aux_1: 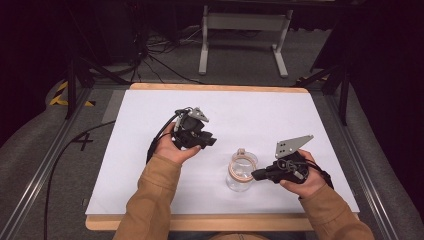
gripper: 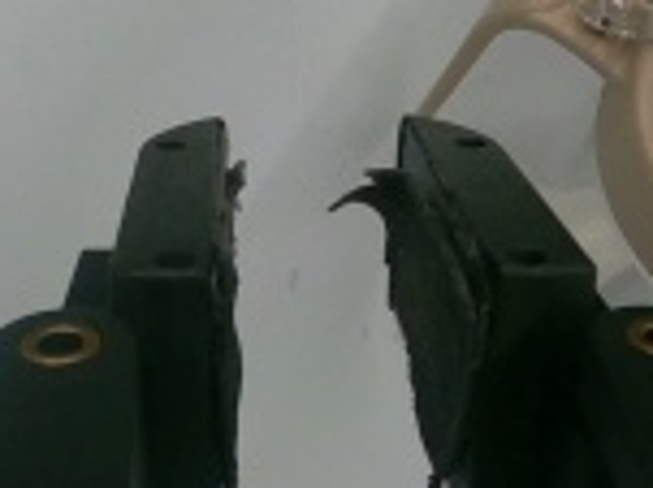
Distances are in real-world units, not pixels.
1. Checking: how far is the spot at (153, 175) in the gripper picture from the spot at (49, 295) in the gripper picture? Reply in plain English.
That's roughly 0.138 m.
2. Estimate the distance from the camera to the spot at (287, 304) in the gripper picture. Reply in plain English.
Depth: 0.238 m.
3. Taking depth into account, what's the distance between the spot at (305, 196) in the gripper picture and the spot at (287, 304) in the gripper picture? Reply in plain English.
That's roughly 0.031 m.
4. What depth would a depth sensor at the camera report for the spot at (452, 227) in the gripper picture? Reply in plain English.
It's about 0.093 m away.
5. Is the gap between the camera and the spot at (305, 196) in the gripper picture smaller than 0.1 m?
no
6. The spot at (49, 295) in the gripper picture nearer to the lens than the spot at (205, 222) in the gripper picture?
no
